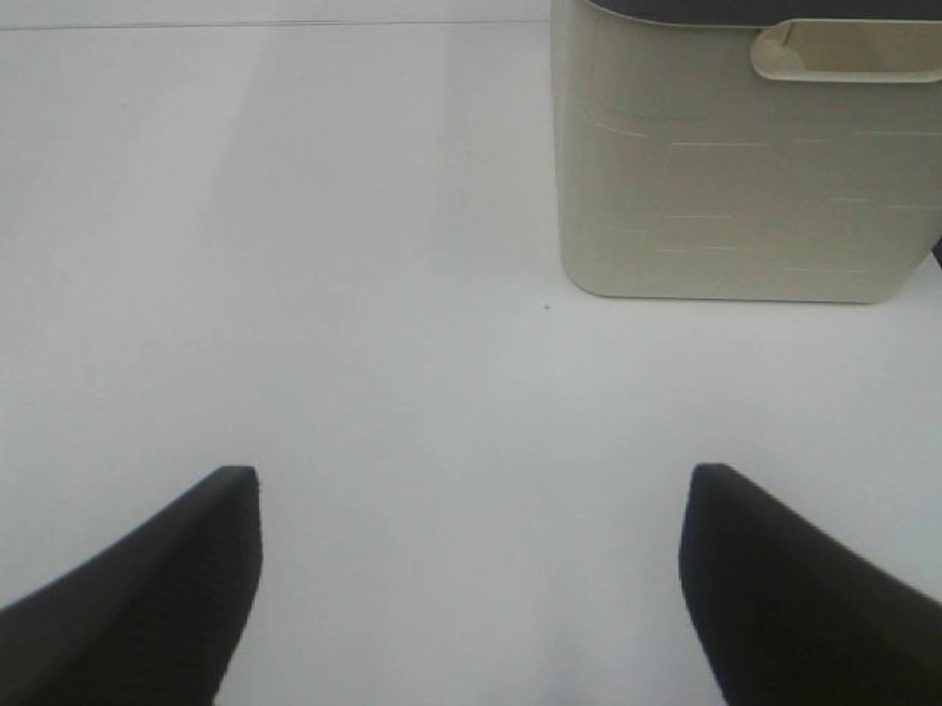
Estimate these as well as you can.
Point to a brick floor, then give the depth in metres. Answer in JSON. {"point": null, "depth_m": null}
